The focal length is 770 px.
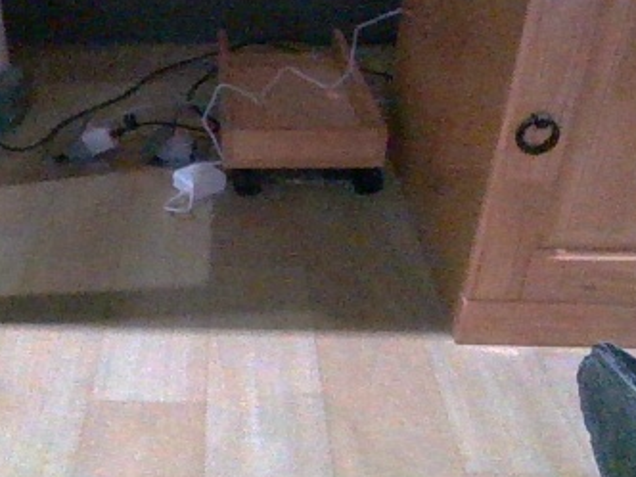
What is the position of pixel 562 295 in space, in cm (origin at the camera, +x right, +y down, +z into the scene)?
(27.5, 6.4, 92.5)

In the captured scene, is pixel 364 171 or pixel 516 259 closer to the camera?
pixel 516 259

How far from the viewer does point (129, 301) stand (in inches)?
37.60

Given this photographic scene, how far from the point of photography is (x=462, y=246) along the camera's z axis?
3.008 feet

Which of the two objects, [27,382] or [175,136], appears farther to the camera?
[175,136]

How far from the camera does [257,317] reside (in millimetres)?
954

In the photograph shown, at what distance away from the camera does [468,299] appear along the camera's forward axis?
91.9cm

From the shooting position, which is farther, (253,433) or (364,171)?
(364,171)

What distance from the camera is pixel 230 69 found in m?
1.41

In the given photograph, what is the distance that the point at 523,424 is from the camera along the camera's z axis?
0.85 meters

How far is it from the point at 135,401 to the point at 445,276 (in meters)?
0.41

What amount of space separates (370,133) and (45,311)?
1.843ft

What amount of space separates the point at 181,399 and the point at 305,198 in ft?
1.48

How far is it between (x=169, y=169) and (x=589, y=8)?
70.7 centimetres

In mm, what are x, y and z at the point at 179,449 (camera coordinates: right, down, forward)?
(-142, 215, 776)

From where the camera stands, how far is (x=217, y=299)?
0.97 m

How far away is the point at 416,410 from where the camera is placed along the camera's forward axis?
0.85 metres

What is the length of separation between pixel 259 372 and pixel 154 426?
140 mm

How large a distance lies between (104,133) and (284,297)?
0.51 meters

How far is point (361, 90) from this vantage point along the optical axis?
1.30 m

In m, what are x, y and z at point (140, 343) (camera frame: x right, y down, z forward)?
(-0.211, 0.125, 0.896)
